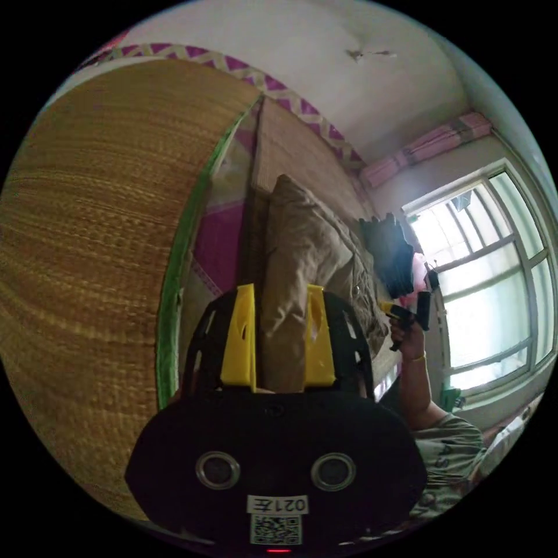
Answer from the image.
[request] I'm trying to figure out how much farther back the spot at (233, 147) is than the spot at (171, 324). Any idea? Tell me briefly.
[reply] Estimated 17.1 cm.
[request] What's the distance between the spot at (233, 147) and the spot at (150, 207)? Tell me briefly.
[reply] Somewhere around 30.1 cm.
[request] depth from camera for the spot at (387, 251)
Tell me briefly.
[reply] Looks like 63.4 cm.
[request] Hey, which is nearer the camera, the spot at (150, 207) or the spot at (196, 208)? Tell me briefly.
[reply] I'd say the spot at (150, 207).
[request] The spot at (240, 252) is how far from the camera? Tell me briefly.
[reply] It's roughly 27.3 cm from the lens.
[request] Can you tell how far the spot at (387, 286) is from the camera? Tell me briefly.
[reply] 71.3 cm from the camera.
